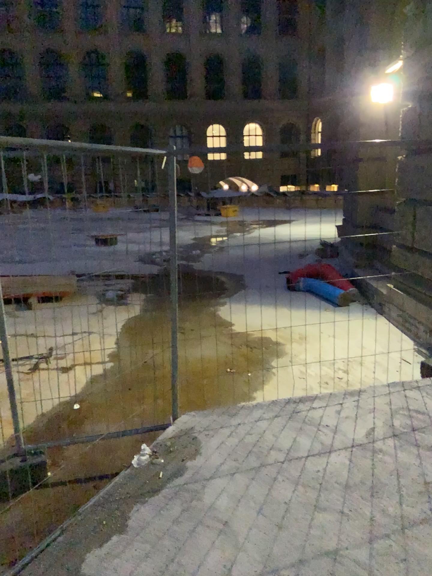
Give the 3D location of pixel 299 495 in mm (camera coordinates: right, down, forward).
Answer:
(408, 1033, 2318)

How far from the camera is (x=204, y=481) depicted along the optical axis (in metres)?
2.46

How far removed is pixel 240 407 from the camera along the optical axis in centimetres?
321

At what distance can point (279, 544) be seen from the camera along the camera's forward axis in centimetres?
205

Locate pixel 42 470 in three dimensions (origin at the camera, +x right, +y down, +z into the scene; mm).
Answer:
(-1036, 1134, 2877)

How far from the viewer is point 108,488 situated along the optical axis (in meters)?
2.46

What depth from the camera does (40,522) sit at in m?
2.42

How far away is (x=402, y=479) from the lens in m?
2.37

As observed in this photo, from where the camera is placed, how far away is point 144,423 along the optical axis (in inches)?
120

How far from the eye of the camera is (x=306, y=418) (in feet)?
9.88

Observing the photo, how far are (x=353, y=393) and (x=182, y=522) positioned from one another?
157cm

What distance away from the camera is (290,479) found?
2.44 metres

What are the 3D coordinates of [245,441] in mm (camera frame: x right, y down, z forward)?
(177, 933, 2803)

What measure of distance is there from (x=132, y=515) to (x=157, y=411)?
909mm
